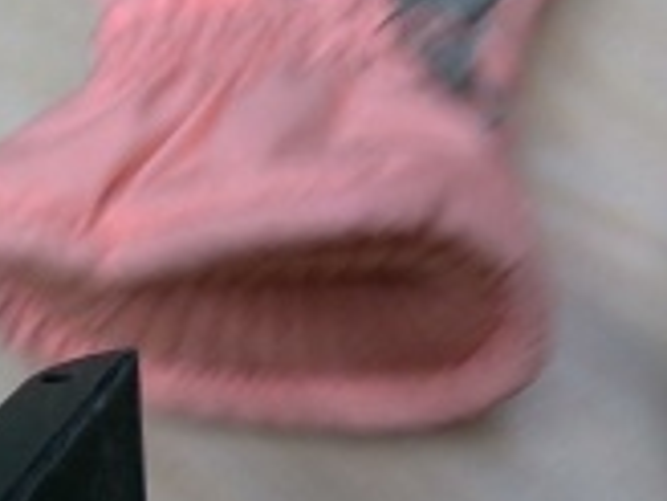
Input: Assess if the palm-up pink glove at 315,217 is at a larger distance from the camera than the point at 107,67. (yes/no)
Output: No.
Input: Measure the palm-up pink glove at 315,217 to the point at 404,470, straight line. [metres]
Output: Around 0.056m.
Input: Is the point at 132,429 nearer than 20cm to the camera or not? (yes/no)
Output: Yes.
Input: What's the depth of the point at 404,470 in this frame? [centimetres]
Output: Around 15.5cm.
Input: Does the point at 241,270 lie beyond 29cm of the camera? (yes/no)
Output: No.
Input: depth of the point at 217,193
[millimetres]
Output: Around 130mm.
